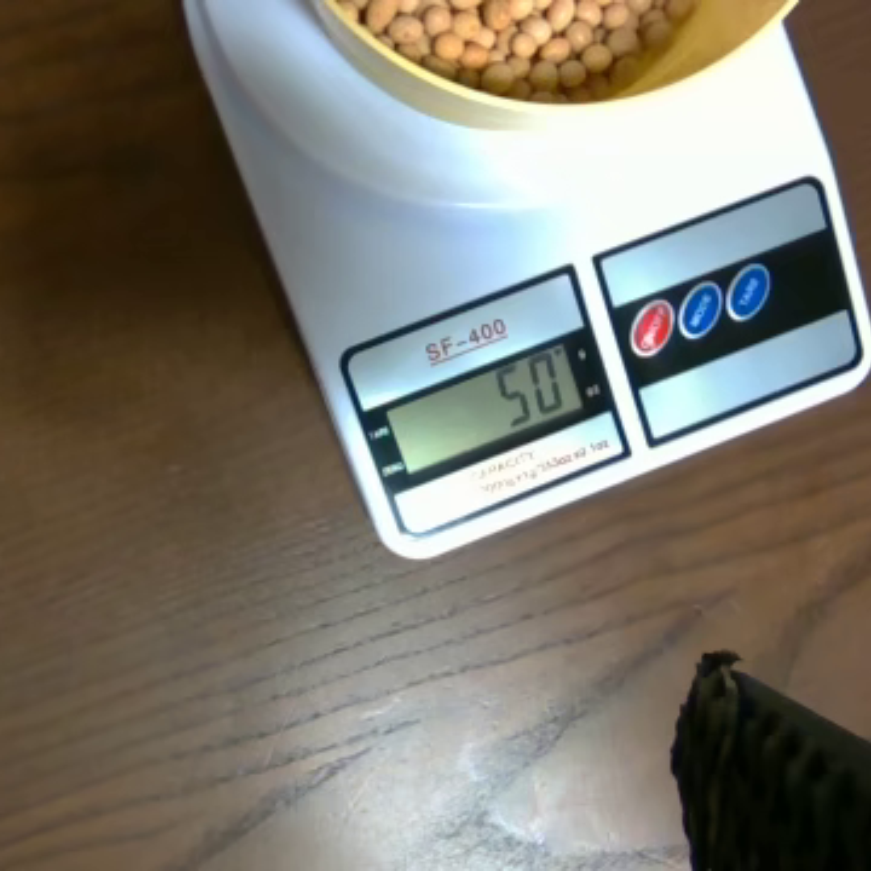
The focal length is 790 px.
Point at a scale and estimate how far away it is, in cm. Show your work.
Pixel: (339, 206)
Opposite edges: (284, 288), (808, 93)
Span in pixels = √((808 − 284)² + (288 − 93)²) = 559 px
Physical span ≈ 15.2 cm
Depth = focal length × physical span / span in pixels = 790 × 15.2 / 559 = 21.5 cm
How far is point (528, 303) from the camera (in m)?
0.209
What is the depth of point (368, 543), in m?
0.231
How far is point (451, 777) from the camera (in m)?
0.234
